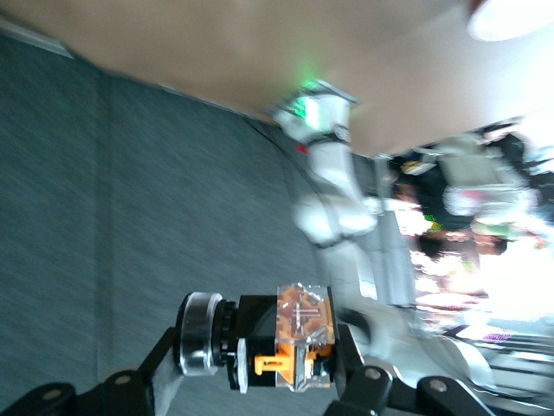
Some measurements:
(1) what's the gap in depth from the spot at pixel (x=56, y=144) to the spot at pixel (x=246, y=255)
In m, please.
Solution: Approximately 0.325 m
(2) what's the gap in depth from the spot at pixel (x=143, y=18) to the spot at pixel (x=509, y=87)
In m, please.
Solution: Approximately 0.403 m
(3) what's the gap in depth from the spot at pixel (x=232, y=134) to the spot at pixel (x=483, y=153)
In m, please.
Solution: Approximately 1.280 m
